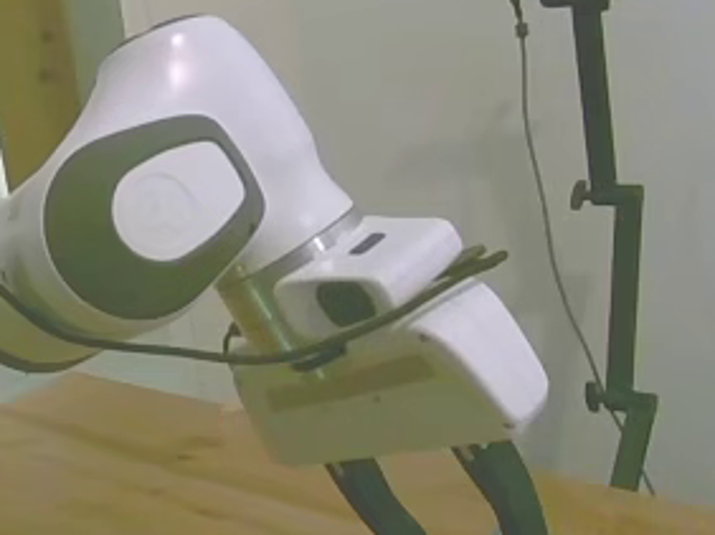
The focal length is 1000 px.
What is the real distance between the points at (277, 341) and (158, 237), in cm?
10.5
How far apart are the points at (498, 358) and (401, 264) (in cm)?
6.2
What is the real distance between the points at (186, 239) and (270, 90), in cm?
10.7
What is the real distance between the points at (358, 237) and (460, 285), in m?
0.059
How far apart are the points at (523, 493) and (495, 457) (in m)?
0.029
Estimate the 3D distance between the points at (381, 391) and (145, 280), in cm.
15.1
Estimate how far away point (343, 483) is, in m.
0.591
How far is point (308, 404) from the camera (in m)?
0.565
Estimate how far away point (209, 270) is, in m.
0.457
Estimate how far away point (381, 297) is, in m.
0.459
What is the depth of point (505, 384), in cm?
45.9
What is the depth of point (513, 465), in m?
0.506
